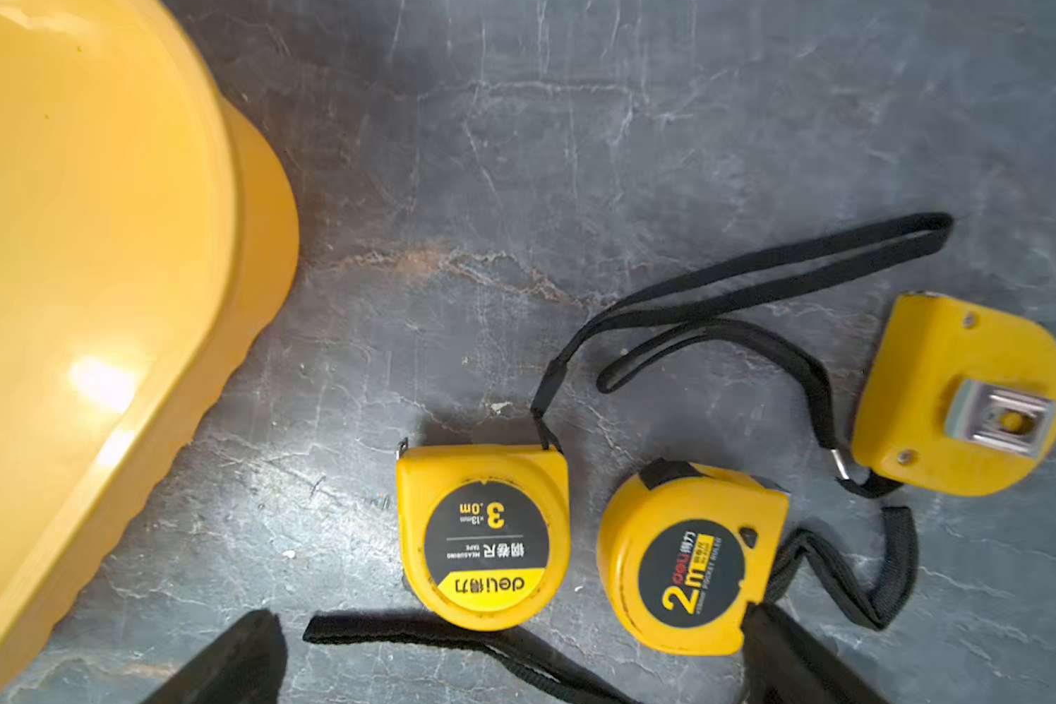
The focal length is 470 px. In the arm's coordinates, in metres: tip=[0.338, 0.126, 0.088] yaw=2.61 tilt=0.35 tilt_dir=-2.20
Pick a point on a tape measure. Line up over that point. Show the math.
Tape measure: pixel (483, 500)
Where the gripper would land: (506, 534)
Gap right in the picture ≈ -0.008 m
Gap up in the picture ≈ 0.009 m
Picture right, in the arm's axes = (cos(yaw), sin(yaw)) = (cos(2.61), sin(2.61)) = (-0.862, 0.507)
Picture up, in the arm's axes = (-sin(yaw), cos(yaw)) = (-0.507, -0.862)
Move = gap right · picture right + gap up · picture up = -0.008 · (-0.862, 0.507) + 0.009 · (-0.507, -0.862) = (0.002, -0.012) m
New position = tip + move = (0.338, 0.126) + (0.002, -0.012) = (0.340, 0.114) m
Length of the move = √(0.002² + (-0.012)²) = 0.012 m
Lined up already (within 0.02 m)? 0.012 < 0.02, so yes
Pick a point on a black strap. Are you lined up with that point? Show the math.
Black strap: pixel (567, 683)
Where the gripper would land: (506, 534)
Gap right in the picture ≈ 0.025 m
Gap up in the picture ≈ -0.070 m
Picture right, in the arm's axes = (cos(yaw), sin(yaw)) = (cos(2.61), sin(2.61)) = (-0.862, 0.507)
Picture up, in the arm's axes = (-sin(yaw), cos(yaw)) = (-0.507, -0.862)
Move = gap right · picture right + gap up · picture up = 0.025 · (-0.862, 0.507) + (-0.070) · (-0.507, -0.862) = (0.014, 0.073) m
New position = tip + move = (0.338, 0.126) + (0.014, 0.073) = (0.352, 0.199) m
Length of the move = √(0.014² + 0.073²) = 0.074 m
Lined up (within 0.02 m)? 0.074 ≥ 0.02, so no
